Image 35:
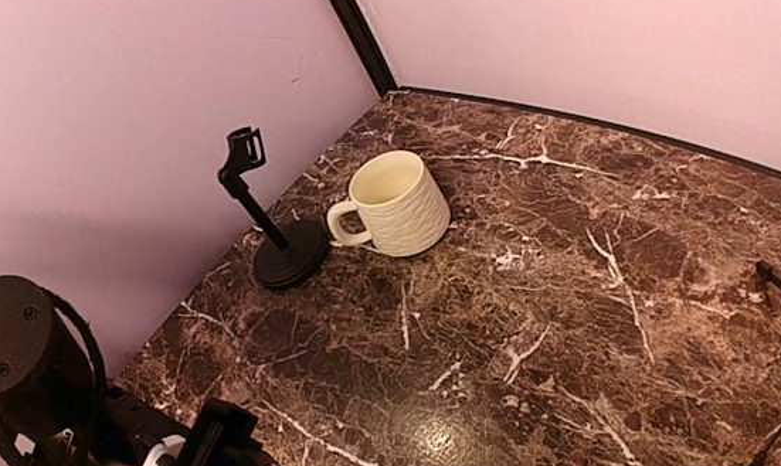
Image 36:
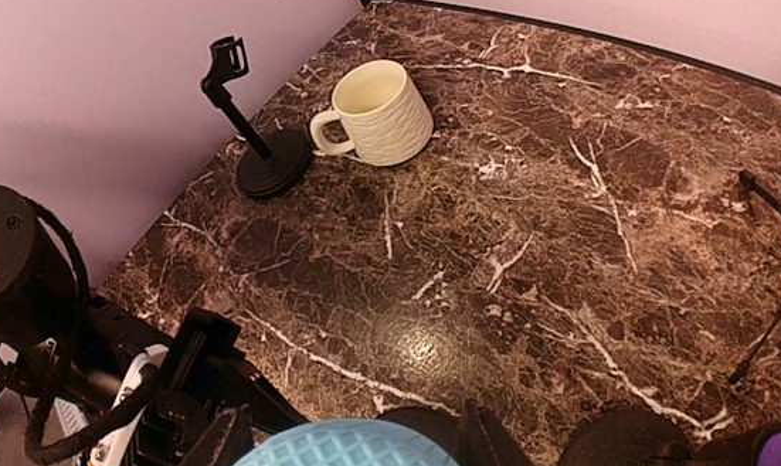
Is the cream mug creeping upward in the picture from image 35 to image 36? yes
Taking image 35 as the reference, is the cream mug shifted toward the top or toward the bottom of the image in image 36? toward the top
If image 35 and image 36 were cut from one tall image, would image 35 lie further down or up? up
